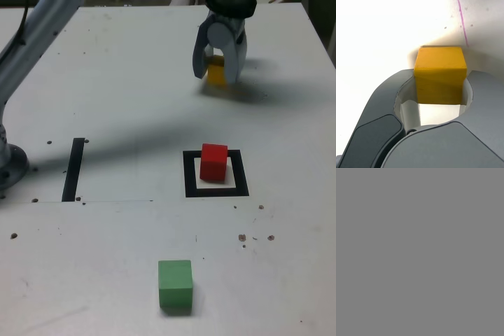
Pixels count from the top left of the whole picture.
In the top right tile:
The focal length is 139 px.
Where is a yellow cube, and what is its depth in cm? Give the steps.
Pixel: (440, 75)
Edges: (413, 75), (466, 75)
Size in the image = 466 - 413 = 53 px
True size ≈ 3.8 cm
Depth = focal length · true size / size in the image = 139 · 3.8 / 53 = 10.0 cm
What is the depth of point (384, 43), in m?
0.147
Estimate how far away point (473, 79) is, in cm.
9.1
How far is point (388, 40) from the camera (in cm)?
14.4
